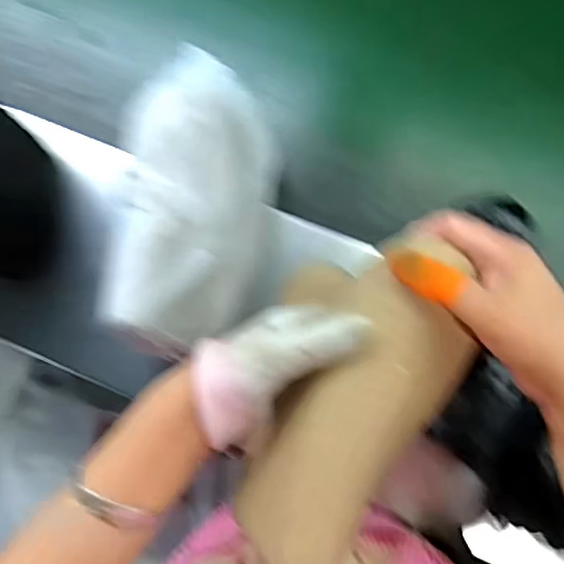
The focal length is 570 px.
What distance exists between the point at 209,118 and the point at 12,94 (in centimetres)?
28.0

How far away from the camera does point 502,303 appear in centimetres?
30.1

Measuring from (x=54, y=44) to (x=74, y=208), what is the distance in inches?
8.25

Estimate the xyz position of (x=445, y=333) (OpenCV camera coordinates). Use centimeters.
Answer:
(10.4, 3.3, 36.0)

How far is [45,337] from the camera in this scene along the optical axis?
0.614m

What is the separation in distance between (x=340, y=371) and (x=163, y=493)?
4.95 inches

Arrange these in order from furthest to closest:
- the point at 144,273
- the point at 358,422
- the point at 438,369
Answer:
the point at 144,273, the point at 438,369, the point at 358,422

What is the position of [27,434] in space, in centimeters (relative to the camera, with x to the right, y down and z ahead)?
(-40.4, 24.2, 89.8)

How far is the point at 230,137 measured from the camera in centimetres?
47.9

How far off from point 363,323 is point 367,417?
54 mm

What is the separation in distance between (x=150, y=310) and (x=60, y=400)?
0.576 meters

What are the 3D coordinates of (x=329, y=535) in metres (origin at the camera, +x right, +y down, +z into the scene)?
(0.025, 0.136, 0.304)

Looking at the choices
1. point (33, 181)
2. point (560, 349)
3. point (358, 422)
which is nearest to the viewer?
point (560, 349)

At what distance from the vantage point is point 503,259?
32.7cm

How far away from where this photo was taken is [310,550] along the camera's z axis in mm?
299

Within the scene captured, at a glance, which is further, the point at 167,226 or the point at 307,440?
the point at 167,226

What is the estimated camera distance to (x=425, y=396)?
0.352 meters

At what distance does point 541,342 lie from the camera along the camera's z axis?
0.291 meters

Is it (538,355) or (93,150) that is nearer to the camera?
(538,355)

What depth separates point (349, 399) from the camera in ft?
1.055

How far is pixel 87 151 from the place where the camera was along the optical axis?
0.616 meters

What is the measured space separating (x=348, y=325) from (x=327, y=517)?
105mm
